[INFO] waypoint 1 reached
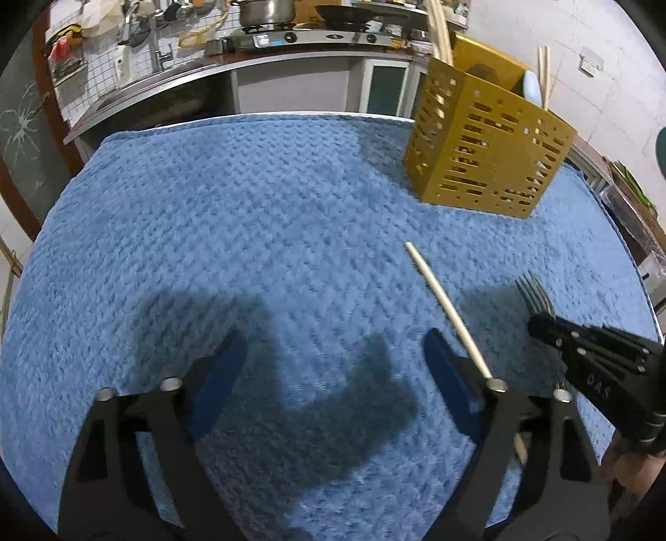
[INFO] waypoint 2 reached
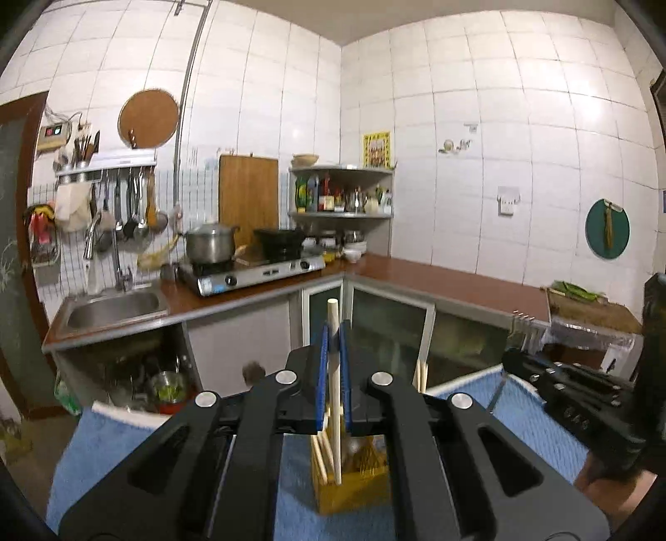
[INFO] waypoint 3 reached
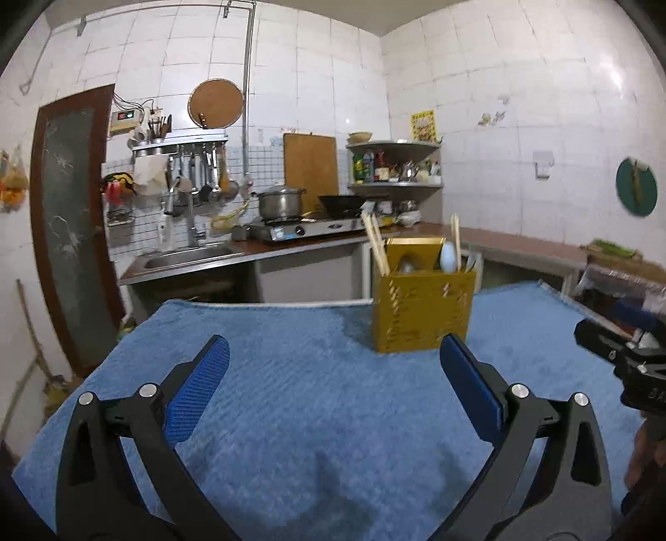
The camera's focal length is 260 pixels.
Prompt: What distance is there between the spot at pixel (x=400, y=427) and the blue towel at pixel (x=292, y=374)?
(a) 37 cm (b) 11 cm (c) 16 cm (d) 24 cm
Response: (c)

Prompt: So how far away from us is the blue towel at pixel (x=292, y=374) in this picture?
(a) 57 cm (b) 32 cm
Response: (b)

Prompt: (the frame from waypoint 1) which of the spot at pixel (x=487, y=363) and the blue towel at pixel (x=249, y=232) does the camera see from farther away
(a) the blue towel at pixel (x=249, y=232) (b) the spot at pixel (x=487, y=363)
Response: (a)

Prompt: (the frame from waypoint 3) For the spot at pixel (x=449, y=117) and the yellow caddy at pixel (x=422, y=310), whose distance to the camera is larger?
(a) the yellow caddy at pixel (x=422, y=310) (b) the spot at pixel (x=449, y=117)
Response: (b)

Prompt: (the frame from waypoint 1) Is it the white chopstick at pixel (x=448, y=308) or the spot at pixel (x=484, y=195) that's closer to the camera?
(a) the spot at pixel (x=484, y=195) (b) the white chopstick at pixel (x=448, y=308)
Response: (b)

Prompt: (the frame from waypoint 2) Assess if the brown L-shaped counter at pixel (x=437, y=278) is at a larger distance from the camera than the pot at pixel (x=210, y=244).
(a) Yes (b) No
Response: (a)

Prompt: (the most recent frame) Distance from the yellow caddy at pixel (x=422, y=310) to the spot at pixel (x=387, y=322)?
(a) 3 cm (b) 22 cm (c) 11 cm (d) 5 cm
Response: (d)

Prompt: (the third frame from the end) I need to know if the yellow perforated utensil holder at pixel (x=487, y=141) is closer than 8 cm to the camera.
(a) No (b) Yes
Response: (a)

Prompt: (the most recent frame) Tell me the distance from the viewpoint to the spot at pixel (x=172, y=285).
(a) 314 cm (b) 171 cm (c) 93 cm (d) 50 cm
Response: (c)

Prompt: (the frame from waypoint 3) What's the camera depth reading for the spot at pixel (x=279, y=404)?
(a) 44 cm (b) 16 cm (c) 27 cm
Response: (c)

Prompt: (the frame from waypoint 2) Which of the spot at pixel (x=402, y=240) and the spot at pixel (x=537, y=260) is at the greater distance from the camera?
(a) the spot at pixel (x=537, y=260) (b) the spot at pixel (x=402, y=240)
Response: (b)

